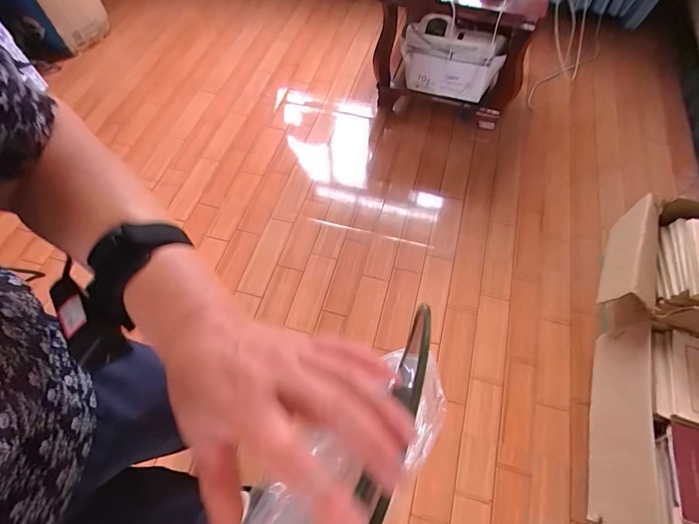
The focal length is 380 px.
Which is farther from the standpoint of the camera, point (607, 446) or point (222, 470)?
point (607, 446)

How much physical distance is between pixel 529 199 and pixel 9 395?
5.191 feet

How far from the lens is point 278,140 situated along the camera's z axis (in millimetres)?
1698

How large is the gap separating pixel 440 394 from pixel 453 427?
56.6 cm

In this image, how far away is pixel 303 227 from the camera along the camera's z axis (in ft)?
4.774

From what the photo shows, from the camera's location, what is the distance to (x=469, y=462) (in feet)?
3.416

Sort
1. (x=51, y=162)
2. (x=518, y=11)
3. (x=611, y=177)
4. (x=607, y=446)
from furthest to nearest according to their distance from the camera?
(x=611, y=177)
(x=518, y=11)
(x=607, y=446)
(x=51, y=162)

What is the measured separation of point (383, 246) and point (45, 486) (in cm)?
121.3

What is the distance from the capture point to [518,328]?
4.155ft

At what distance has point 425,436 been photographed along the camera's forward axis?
0.584 metres

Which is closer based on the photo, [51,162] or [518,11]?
[51,162]

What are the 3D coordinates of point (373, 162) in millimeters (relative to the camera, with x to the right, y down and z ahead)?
(132, -546, 2088)

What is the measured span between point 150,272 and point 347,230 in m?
1.292

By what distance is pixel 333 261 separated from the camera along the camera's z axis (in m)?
1.386

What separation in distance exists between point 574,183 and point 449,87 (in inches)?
27.58

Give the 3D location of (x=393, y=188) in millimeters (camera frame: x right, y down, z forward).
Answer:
(251, -416, 2158)

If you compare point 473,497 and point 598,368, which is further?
point 598,368

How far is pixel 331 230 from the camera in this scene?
1.498 meters

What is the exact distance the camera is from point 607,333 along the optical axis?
44.32 inches

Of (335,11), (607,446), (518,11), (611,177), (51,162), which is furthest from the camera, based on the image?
(335,11)

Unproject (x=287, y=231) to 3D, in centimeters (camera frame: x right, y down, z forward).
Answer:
(-23.8, -11.9, 145.9)

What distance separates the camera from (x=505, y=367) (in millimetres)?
1217

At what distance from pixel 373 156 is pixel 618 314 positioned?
1.355 m
